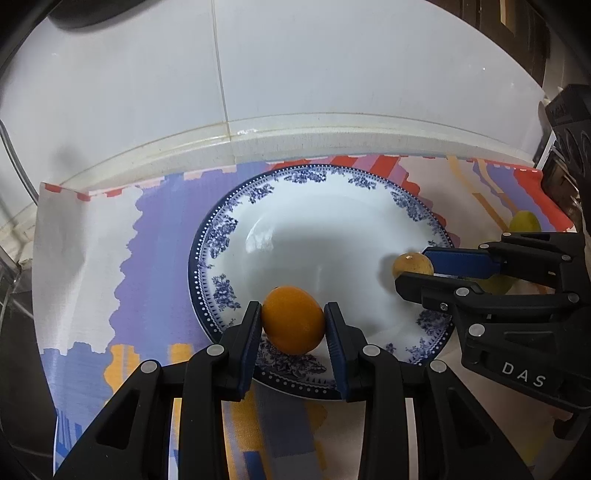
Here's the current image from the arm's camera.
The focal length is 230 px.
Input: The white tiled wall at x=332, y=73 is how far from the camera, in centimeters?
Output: 18.7 centimeters
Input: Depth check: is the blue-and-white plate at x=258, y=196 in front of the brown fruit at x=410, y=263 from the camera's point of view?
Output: no
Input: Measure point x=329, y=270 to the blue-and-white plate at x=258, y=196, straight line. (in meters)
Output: 0.099 meters
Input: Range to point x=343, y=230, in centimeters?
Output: 18.9 centimeters
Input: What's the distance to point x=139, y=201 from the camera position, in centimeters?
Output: 21.5 centimeters
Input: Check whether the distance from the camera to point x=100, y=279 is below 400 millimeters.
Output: yes
